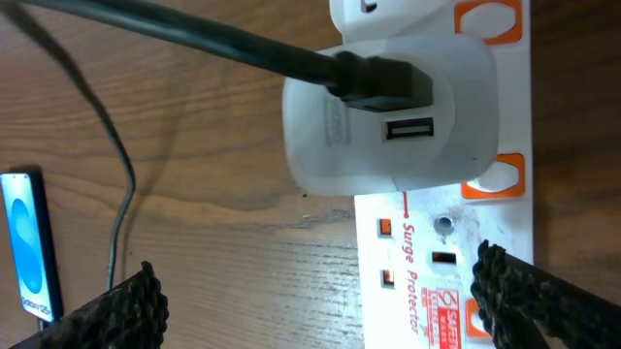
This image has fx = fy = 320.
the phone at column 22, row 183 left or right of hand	Left
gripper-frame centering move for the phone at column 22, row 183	0.286 metres to the left, 0.068 metres down
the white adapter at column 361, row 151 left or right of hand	Right
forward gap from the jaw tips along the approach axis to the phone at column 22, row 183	0.205 metres
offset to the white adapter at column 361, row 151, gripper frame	0.016 metres to the right, 0.037 metres up, 0.018 metres forward
